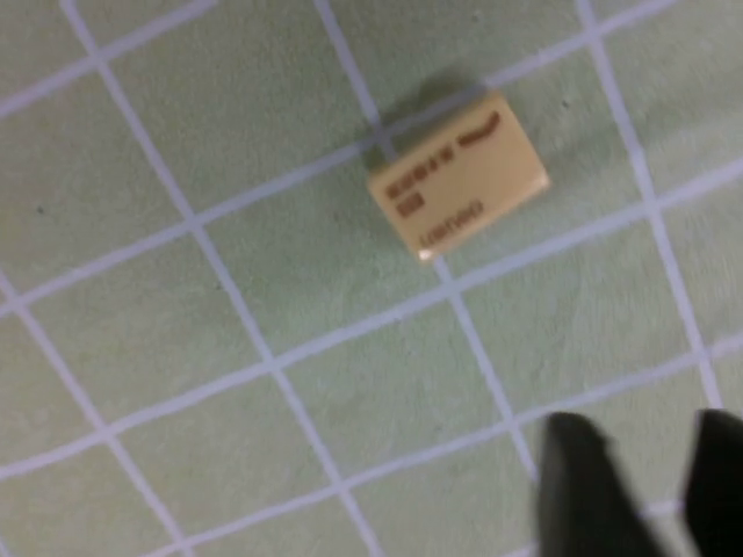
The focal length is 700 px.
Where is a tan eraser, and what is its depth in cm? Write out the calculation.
Position in the image: (478, 167)
Endpoints: (391, 222), (526, 136)
Apparent span = √((526 − 391)² + (222 − 136)²) = 160 px
Physical span ≈ 3.5 cm
Depth = focal length × physical span / apparent span = 700 × 3.5 / 160 = 15.3 cm
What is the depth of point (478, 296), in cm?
17.7
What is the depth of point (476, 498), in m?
0.200
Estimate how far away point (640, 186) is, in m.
0.166
